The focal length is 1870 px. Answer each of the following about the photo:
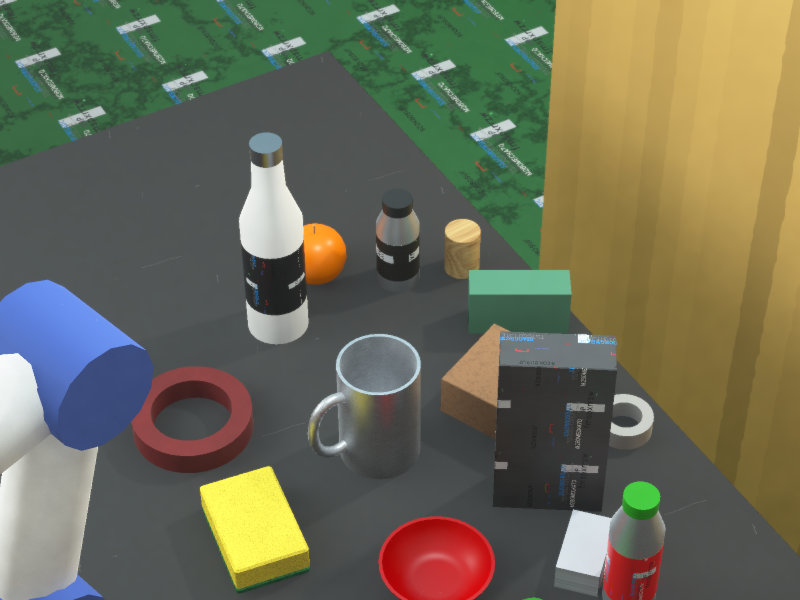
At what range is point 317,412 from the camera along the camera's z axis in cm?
165.5

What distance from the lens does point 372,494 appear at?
1.704 m

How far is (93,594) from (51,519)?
0.084m

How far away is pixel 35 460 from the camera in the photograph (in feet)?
4.176

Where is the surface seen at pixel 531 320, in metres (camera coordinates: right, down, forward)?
(0.129, 0.020, 1.837)

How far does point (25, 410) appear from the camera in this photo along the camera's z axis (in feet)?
4.008

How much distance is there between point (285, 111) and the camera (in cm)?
210.3

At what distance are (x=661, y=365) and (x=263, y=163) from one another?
0.912 metres

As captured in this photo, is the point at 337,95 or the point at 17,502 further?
the point at 337,95

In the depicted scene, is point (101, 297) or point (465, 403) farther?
point (101, 297)

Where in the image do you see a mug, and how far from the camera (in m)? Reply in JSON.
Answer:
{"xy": [372, 417], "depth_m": 1.659}

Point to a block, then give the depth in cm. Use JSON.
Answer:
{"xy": [519, 300], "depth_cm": 181.8}

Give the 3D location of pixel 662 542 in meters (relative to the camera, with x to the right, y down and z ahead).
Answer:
(0.218, 0.201, 1.553)

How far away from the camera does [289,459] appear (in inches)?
68.29

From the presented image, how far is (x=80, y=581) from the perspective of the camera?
1.365m

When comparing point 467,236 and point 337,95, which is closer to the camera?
point 467,236

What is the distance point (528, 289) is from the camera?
1818mm

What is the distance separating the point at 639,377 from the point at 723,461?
18.3cm

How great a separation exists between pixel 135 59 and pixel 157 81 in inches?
3.11
